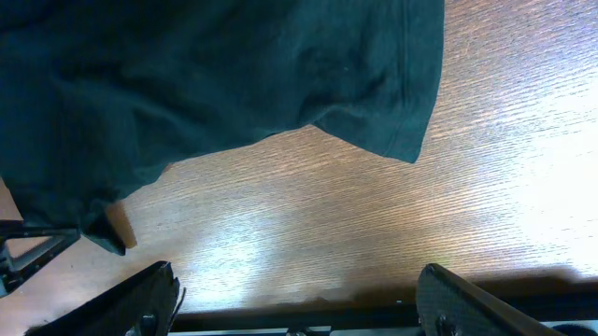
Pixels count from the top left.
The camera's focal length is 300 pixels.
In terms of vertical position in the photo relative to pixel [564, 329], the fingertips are further up.
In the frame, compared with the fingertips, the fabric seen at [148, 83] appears higher.
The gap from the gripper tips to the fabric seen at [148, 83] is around 22.3 centimetres.
